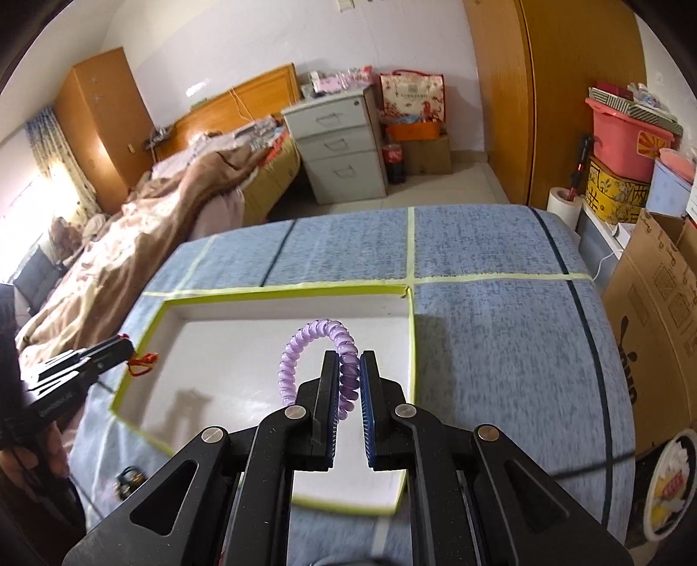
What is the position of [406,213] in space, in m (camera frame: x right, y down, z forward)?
(0.071, -0.094, 0.302)

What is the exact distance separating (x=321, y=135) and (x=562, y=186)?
41.47 inches

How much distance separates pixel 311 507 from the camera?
128 mm

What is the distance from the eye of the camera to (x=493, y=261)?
222 millimetres

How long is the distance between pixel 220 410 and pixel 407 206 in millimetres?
1226

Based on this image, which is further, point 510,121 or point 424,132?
point 424,132

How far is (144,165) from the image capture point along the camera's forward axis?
158.8cm

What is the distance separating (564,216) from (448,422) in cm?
91.9

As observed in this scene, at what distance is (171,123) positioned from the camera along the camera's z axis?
59.74 inches

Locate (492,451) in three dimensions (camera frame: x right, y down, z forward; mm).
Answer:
(37, 41, 52)

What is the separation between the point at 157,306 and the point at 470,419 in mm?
398

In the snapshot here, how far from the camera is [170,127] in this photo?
1495 millimetres

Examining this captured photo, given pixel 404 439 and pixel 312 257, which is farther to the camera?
pixel 312 257

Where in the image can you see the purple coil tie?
(305, 348)

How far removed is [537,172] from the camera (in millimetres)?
686

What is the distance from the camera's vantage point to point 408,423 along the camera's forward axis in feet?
0.221

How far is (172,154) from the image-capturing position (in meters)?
1.673

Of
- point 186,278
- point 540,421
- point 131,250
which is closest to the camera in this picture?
point 540,421
